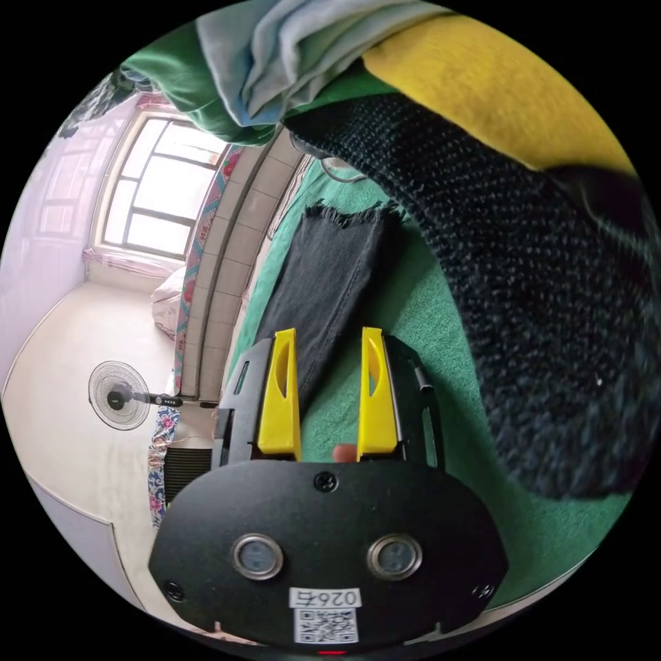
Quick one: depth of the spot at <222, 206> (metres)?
1.064m
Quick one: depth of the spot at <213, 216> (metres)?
1.073m
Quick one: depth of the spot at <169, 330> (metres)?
2.270m
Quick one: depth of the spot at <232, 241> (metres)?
1.231m
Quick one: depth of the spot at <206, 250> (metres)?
1.176m
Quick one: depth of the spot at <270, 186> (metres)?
1.124m
